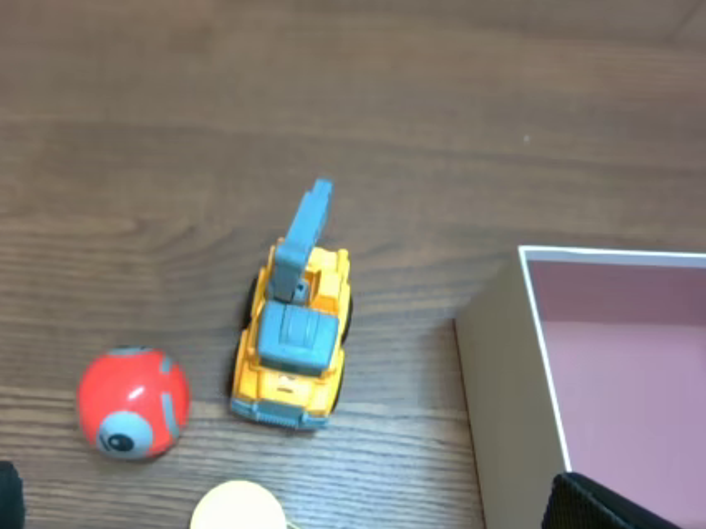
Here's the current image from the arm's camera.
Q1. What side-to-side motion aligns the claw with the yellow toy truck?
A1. right: 5 millimeters

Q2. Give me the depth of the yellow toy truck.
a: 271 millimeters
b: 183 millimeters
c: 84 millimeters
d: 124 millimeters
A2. a

